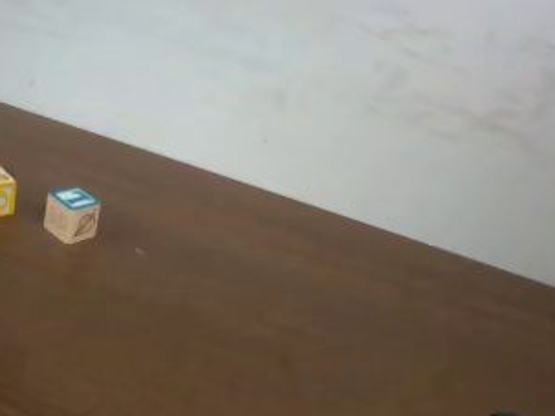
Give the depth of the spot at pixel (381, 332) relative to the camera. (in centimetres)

The spot at pixel (381, 332) is at a depth of 46.5 centimetres.

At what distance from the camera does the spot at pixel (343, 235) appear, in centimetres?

Looking through the camera, the spot at pixel (343, 235) is about 59.9 centimetres away.

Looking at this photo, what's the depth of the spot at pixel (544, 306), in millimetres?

The spot at pixel (544, 306) appears at a camera distance of 591 millimetres.

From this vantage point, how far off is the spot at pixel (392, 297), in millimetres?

The spot at pixel (392, 297) has a depth from the camera of 520 millimetres.

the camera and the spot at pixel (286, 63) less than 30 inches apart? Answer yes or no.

Yes.

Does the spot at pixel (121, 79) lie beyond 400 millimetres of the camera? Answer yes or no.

Yes.

